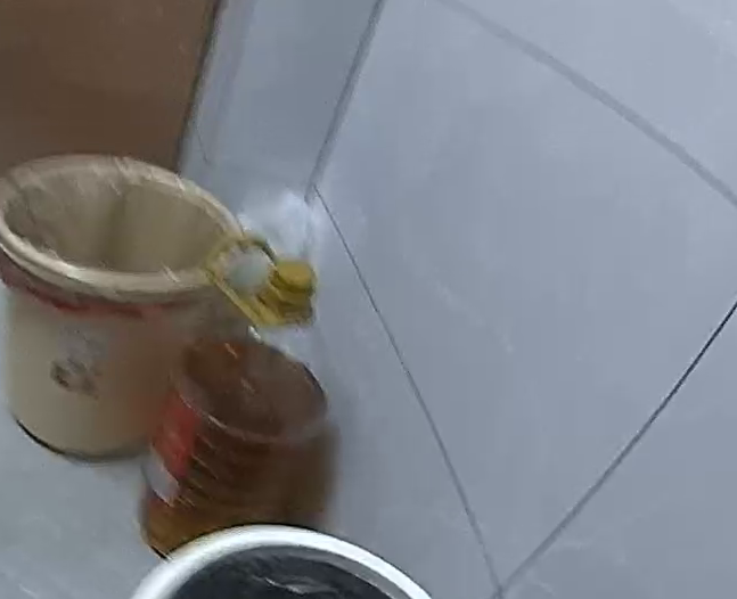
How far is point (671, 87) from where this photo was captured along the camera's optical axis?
0.390 meters

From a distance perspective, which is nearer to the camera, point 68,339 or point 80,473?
point 68,339

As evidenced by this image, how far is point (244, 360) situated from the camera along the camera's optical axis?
66.9cm

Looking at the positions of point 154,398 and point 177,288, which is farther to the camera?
point 154,398

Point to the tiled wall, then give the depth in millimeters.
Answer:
(669, 144), 389 millimeters

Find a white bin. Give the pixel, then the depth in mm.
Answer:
(283,540), 465 mm

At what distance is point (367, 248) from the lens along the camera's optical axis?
0.746m

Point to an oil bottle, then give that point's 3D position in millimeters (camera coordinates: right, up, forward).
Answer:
(237, 441), at (-117, -127, 613)

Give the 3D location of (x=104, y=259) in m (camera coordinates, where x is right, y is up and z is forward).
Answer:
(-0.326, 0.058, 0.835)

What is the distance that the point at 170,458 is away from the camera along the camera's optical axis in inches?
25.51

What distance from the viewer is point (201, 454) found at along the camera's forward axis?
62.5cm

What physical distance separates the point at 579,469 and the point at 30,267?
1.667ft

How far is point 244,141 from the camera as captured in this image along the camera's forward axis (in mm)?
852

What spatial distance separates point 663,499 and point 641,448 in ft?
0.110

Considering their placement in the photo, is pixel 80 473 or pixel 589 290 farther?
pixel 80 473

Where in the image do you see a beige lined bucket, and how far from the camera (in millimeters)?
(88,326), 644 millimeters

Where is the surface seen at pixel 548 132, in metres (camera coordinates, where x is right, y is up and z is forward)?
(0.135, 0.125, 0.496)

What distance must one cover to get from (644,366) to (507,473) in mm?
143

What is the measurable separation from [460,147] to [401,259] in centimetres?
12.8

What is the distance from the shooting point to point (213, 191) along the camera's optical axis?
880 millimetres

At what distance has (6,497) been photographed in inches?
26.73
